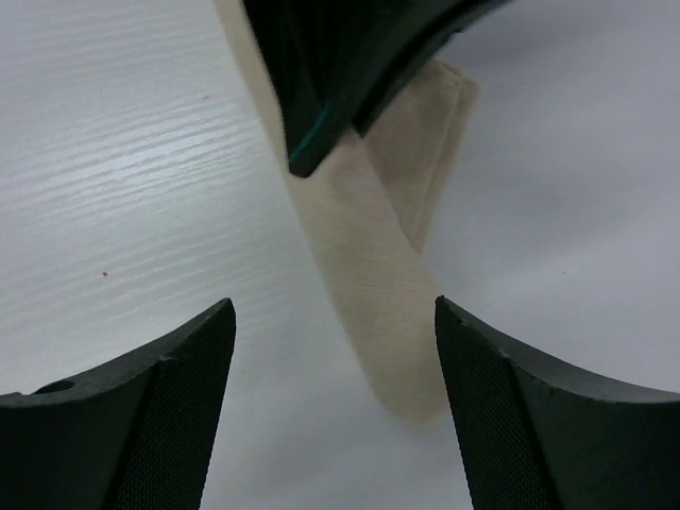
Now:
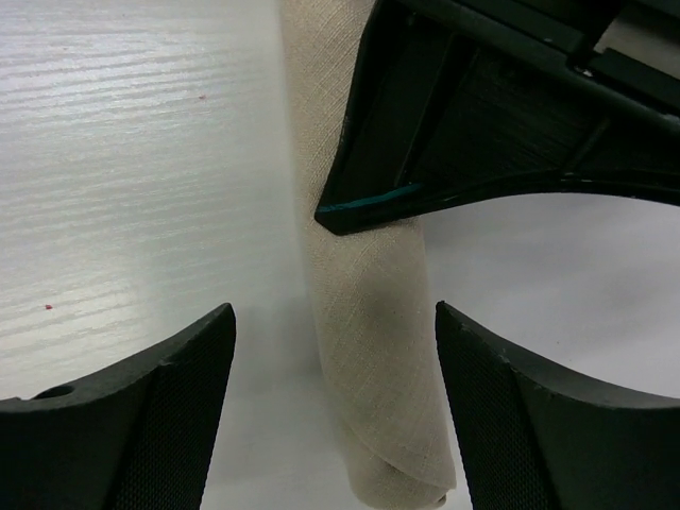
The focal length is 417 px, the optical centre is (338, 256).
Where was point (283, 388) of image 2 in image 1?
[301, 333]
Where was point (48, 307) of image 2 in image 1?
[105, 274]
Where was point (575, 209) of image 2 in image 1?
[552, 147]
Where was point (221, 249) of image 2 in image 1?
[234, 216]
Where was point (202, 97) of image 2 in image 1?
[206, 99]
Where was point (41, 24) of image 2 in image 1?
[88, 67]
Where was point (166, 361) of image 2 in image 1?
on the gripper
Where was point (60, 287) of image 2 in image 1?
[112, 259]
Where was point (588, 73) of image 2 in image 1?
out of view
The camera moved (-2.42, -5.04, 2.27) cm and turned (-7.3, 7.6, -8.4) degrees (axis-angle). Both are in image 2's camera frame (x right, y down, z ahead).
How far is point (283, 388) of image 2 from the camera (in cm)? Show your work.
Match in image 1: (301, 333)
Lens distortion: small
Corrected for the turn = (301, 333) rotated by (7.3, -7.6, 8.4) degrees = (238, 270)
Shift in y = 270 - 388 = -118 px
Pixels from centre = 270 - 256 = 14 px
Depth = (focal length * move down - pixels from centre * move ahead) / shift = (417 * (-5.04) - 14 * 2.27) / (-118) = (-2101.68 - 31.78) / (-118) = -2133.46 / (-118) = 18.1 cm
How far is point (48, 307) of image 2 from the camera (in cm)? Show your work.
Match in image 1: (105, 274)
Lens distortion: small
Corrected for the turn = (105, 274) rotated by (7.3, -7.6, 8.4) degrees = (28, 178)
Shift in y = 178 - 307 = -129 px
Pixels from centre = 178 - 256 = -78 px
Depth = (focal length * move down - pixels from centre * move ahead) / shift = (417 * (-5.04) - (-78) * 2.27) / (-129) = (-2101.68 - (-177.06)) / (-129) = -1924.62 / (-129) = 14.9 cm
